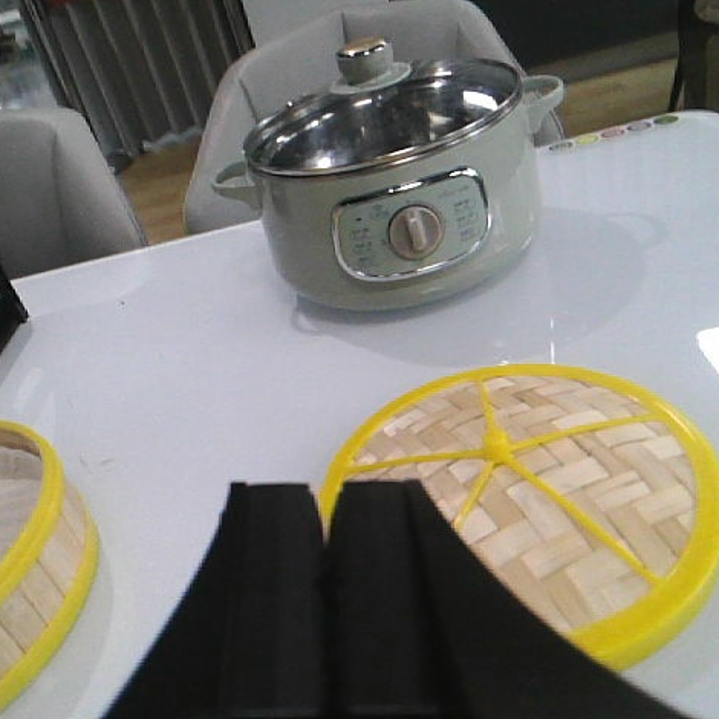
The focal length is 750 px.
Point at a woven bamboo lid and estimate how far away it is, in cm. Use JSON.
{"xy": [583, 488], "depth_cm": 38.8}
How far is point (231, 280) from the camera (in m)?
0.774
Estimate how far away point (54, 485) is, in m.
0.461
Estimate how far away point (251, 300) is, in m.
0.730
